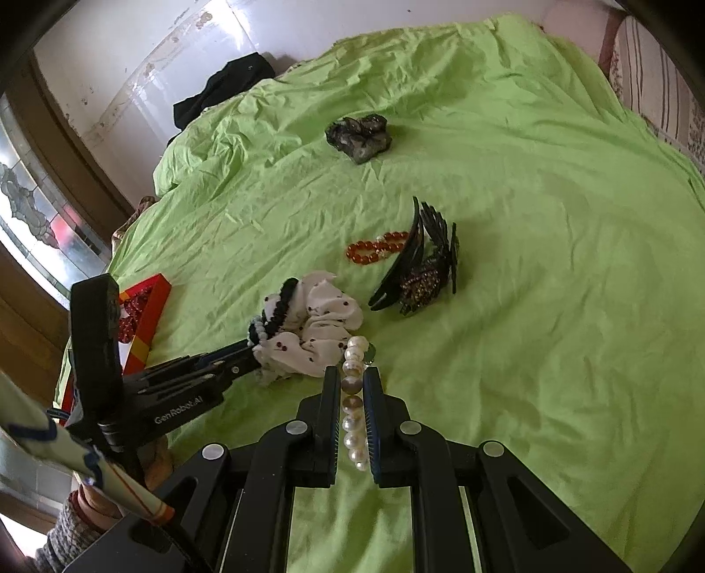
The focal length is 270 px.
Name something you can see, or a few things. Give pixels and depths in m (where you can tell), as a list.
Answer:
- white fabric [326,326]: 0.187 m
- dark patterned scrunchie [359,136]: 0.330 m
- white pearl bracelet [352,405]
- red bead bracelet [375,251]
- red box [149,308]: 0.298 m

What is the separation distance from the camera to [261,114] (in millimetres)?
431

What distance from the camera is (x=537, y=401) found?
121 mm

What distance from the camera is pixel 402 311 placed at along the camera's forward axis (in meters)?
0.191

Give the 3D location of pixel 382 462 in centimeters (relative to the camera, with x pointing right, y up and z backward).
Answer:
(1.0, -4.6, -6.9)

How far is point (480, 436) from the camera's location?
12.4 centimetres

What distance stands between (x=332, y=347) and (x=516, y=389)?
0.122 meters

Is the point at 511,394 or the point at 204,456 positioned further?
the point at 511,394

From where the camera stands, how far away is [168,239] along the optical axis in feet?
1.524

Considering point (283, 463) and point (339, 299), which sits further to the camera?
point (339, 299)

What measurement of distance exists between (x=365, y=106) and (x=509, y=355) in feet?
1.482

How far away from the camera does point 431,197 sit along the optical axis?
0.845ft

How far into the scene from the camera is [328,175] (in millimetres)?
359

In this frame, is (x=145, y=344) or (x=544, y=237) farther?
(x=145, y=344)

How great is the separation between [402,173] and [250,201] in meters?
0.249

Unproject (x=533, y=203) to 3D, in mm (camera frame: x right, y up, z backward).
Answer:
(179, 97, -203)

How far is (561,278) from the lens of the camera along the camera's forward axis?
15.5 cm

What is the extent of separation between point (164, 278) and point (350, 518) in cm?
39.1
